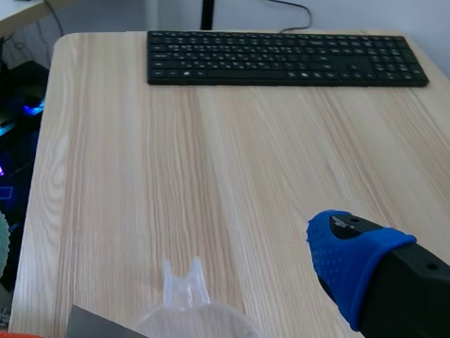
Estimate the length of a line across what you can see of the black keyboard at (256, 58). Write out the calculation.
Real span ≈ 41.6 cm
Edges: (146, 57), (418, 60)
Span in pixels = sqrt((418 - 146)^2 + (60 - 57)^2) = 272 px
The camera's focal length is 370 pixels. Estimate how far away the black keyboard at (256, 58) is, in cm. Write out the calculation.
Depth = focal length * real span / span in pixels = 370 * 41.6 / 272 = 56.6 cm
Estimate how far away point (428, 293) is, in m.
0.071
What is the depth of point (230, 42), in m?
0.557
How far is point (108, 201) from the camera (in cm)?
39.0
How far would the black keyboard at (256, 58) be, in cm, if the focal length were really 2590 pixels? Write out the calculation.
Depth = focal length * real span / span in pixels = 2590 * 41.6 / 272 = 396.1 cm
